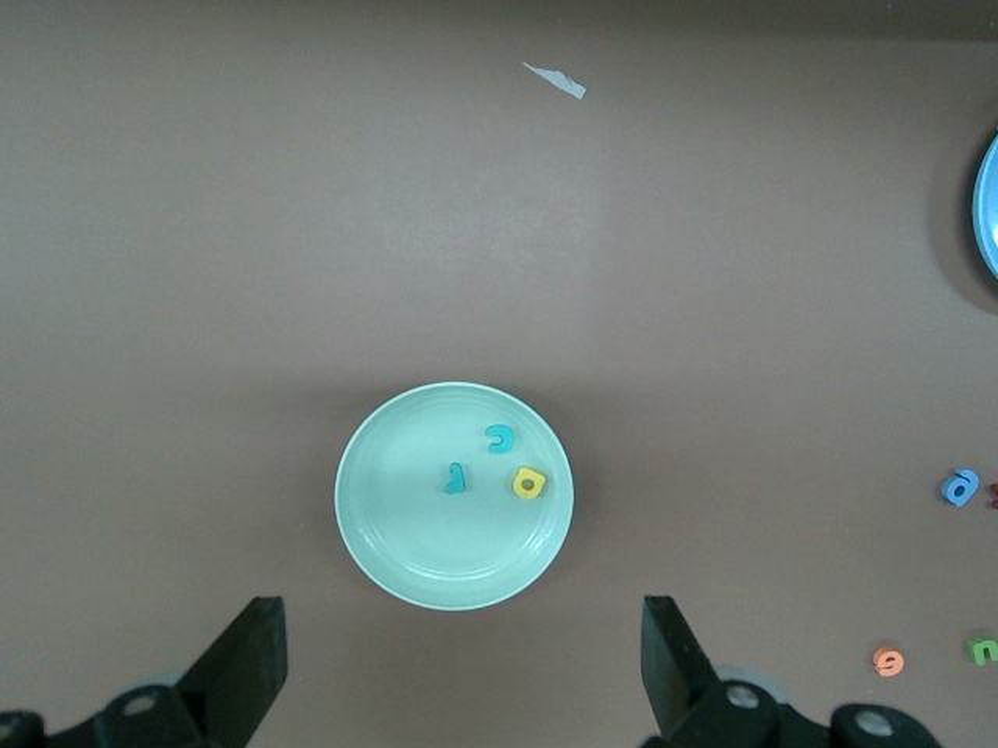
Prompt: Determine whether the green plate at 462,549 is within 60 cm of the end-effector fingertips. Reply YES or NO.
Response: YES

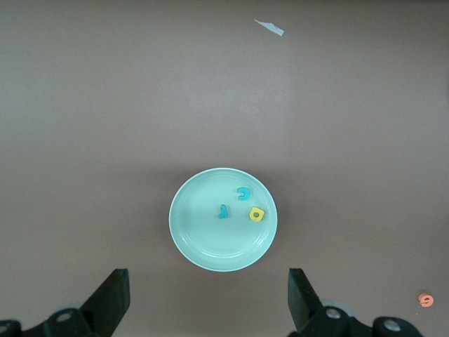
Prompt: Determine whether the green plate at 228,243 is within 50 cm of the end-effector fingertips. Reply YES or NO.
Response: YES

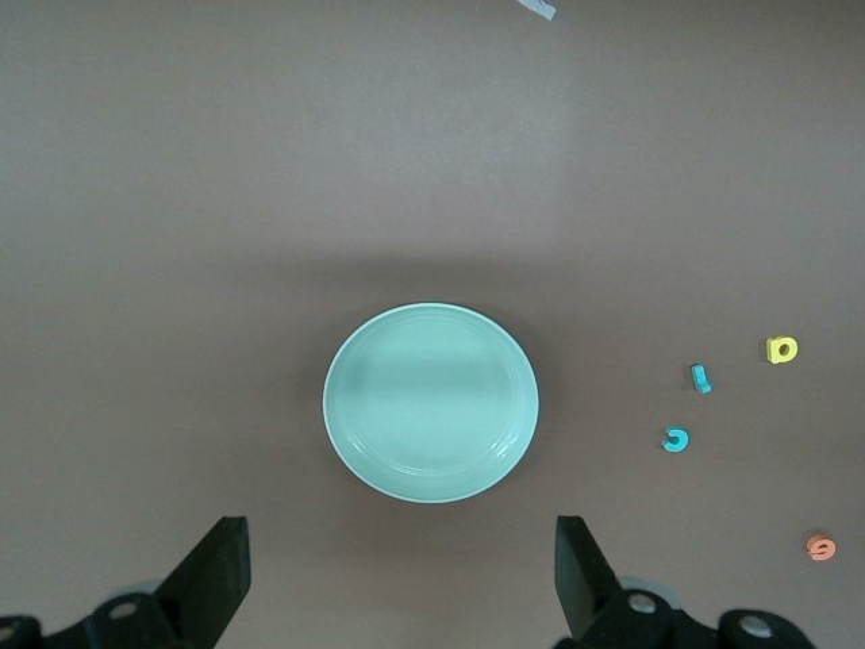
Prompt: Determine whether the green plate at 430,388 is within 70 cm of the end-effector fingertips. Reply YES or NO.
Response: YES

